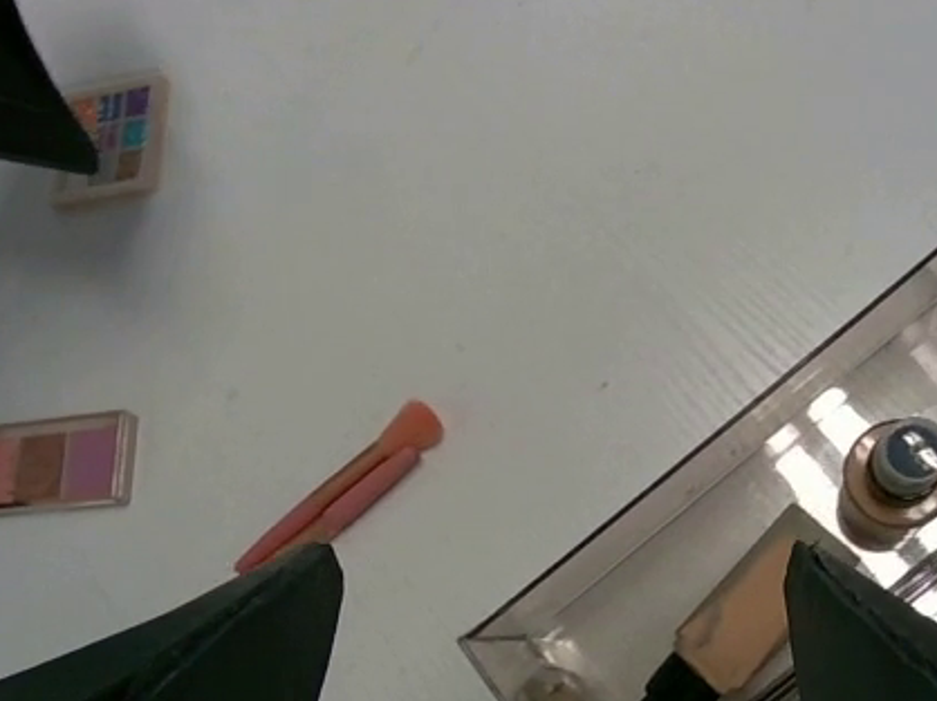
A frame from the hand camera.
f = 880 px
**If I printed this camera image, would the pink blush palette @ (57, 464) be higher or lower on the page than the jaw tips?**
higher

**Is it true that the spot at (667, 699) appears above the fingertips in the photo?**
no

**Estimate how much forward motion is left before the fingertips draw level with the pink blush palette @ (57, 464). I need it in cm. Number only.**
19.6

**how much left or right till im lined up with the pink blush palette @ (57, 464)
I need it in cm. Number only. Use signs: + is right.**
-26.9

